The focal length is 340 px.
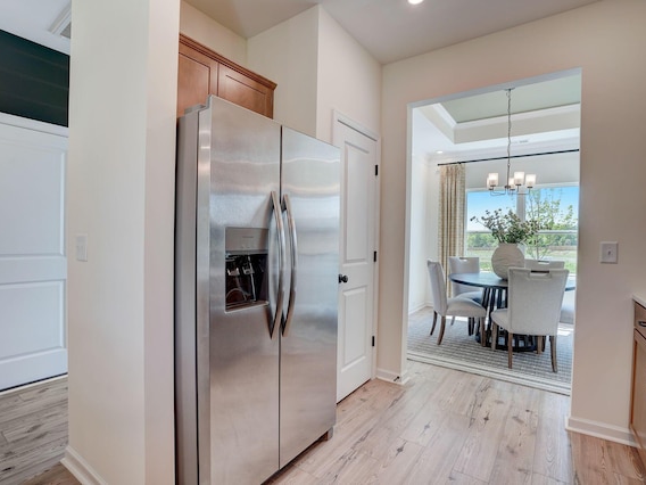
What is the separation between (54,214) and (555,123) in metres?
5.85

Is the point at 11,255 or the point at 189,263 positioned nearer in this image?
the point at 189,263

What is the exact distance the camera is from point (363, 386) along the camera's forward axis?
115 inches

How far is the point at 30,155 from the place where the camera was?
280cm

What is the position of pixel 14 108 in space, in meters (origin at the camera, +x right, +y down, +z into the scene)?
(-2.49, -1.08, 2.78)

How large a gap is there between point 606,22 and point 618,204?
1.18 metres

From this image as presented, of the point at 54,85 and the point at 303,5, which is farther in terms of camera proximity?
the point at 54,85

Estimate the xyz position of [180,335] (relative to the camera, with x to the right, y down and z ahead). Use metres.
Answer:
(-0.61, 0.40, 1.47)

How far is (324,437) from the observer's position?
2.14 m

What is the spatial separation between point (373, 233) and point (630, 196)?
5.68ft

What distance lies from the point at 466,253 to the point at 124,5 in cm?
585

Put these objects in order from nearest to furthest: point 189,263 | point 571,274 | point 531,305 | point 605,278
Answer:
point 189,263 < point 605,278 < point 531,305 < point 571,274

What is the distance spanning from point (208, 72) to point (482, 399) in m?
3.04

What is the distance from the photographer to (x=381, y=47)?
9.29 feet

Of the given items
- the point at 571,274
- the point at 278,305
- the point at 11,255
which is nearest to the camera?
the point at 278,305

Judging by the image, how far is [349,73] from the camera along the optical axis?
8.83 ft

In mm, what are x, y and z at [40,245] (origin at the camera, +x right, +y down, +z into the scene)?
(-2361, 24, 2875)

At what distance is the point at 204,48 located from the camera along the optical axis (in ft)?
6.48

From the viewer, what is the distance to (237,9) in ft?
7.83

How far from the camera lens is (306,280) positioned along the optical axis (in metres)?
1.89

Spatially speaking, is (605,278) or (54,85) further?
(54,85)

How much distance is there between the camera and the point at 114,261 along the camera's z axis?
1.52 m

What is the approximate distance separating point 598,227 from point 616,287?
0.39 metres
